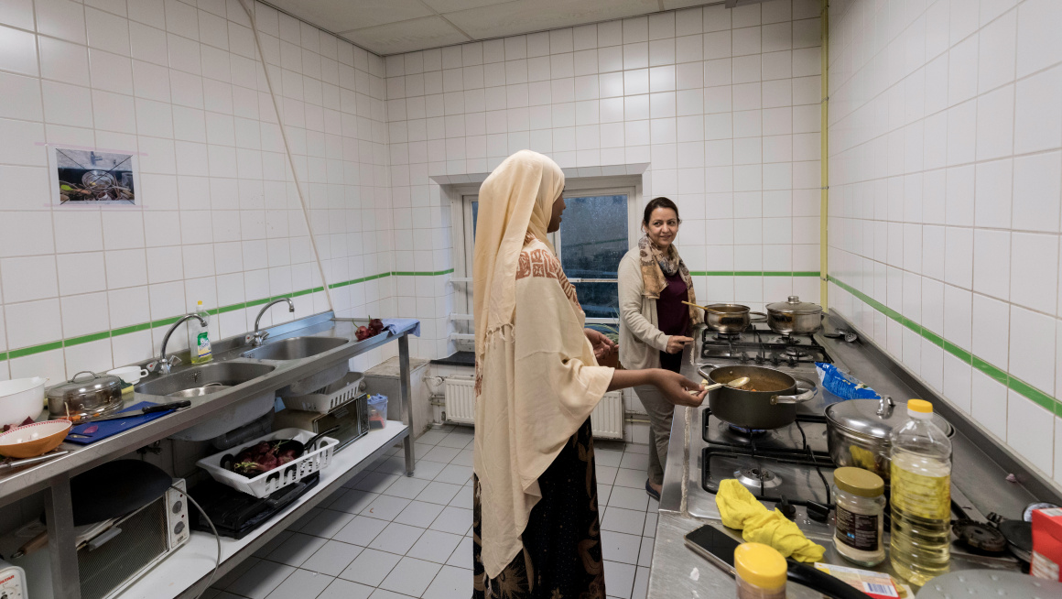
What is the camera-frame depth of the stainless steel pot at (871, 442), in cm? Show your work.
Edges: (843, 401), (948, 437)
True size across the line of sight ≈ 21.2 cm
Size in pixels = √((948 - 843)² + (437 - 401)²) = 111 px
Focal length ≈ 550 px
Depth = focal length × true size / size in pixels = 550 × 21.2 / 111 = 105.0 cm
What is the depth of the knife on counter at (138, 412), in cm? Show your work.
Edges: (74, 423), (190, 402)
True size across the line of sight ≈ 38.3 cm
Size in pixels = √((190 - 74)² + (423 - 402)²) = 118 px
Depth = focal length × true size / size in pixels = 550 × 38.3 / 118 = 178.5 cm
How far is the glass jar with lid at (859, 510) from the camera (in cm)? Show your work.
Edges: (860, 467), (860, 565)
True size across the line of sight ≈ 15.2 cm
Size in pixels = 565 - 467 = 98 px
Depth = focal length × true size / size in pixels = 550 × 15.2 / 98 = 85.3 cm
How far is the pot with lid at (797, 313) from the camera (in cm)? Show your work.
Edges: (766, 315), (822, 315)
True size across the line of sight ≈ 25.2 cm
Size in pixels = 822 - 766 = 56 px
Depth = focal length × true size / size in pixels = 550 × 25.2 / 56 = 247.5 cm
